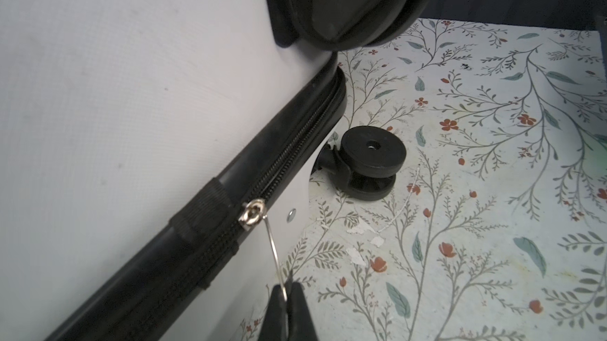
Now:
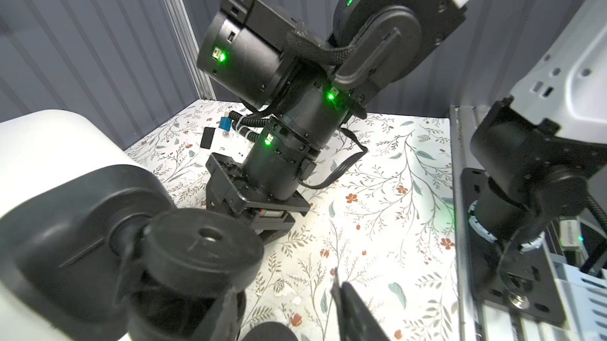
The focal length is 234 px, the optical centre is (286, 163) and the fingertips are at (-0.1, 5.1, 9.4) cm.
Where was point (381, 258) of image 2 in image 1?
[501, 205]
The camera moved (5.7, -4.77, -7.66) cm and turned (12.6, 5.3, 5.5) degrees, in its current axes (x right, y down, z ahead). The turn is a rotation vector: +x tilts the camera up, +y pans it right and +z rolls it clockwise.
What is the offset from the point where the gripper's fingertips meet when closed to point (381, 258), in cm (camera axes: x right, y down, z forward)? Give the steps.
Same point in image 1: (501, 205)
Lens distortion: small
With the camera's turn undone = (501, 205) rotated by (-12.6, -5.3, -5.5) degrees = (479, 236)
Shift in x = 479 - 381 = 98 px
Pixels from centre = 479 - 286 = 193 px
Depth = (focal length * move right - pixels from centre * move ahead) / shift = (234 * 5.7 - 193 * (-7.66)) / 98 = (1333.8 - (-1478.38)) / 98 = 2812.18 / 98 = 28.7 cm
Right of the camera ~ 11.7 cm
Down from the camera ~ 11.0 cm
Offset = (right, down, depth) - fingertips = (11.7, 11.0, 28.7) - (-0.1, 5.1, 9.4) = (11.8, 5.9, 19.3) cm
Is that point where the fingertips would close? no
